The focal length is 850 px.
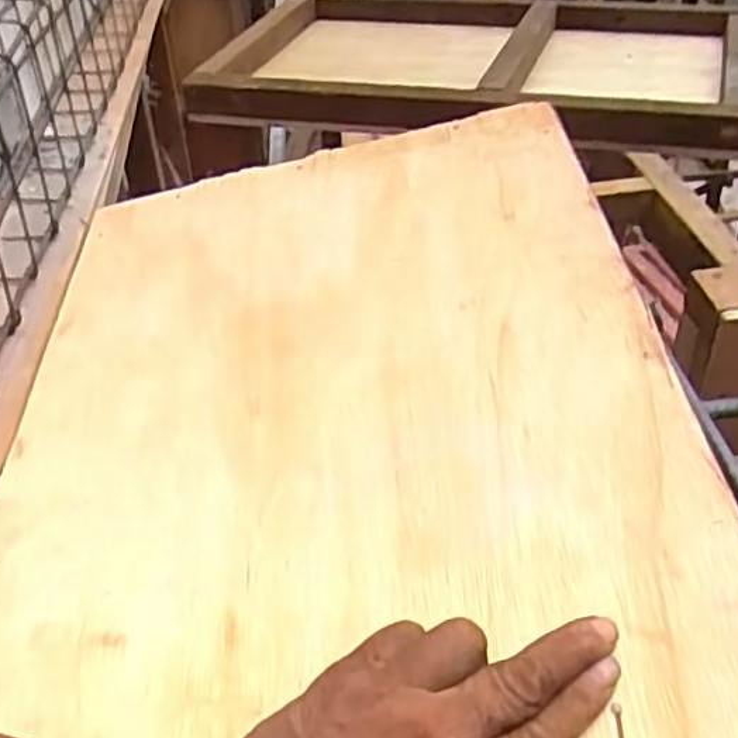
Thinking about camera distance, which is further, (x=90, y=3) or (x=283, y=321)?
(x=90, y=3)

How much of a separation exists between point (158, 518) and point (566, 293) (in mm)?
281

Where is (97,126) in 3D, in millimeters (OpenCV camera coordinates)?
(-654, -586, 2028)

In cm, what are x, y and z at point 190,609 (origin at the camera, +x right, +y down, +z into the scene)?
(-8.9, 12.0, 42.8)

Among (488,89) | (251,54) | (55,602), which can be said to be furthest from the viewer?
(251,54)

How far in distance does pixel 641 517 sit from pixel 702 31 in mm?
946

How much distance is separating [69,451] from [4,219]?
1144 mm

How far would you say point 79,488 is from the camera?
52.0 centimetres

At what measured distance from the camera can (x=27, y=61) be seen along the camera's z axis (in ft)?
6.061

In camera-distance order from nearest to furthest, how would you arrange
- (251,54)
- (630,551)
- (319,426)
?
1. (630,551)
2. (319,426)
3. (251,54)

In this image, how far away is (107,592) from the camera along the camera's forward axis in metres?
0.454

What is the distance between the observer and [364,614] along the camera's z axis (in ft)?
1.322

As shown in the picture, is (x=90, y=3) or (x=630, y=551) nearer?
(x=630, y=551)

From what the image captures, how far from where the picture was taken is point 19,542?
492 millimetres

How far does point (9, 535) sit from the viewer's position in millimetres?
497

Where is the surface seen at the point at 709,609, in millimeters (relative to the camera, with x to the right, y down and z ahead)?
(144, 102, 364)

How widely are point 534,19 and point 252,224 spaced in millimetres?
655

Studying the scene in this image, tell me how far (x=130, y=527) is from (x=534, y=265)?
0.301m

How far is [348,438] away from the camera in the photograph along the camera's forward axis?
1.605ft

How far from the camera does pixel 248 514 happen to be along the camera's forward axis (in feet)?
1.538

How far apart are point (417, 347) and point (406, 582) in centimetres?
16.7

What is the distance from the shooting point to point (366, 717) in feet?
1.047

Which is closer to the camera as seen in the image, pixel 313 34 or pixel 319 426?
pixel 319 426
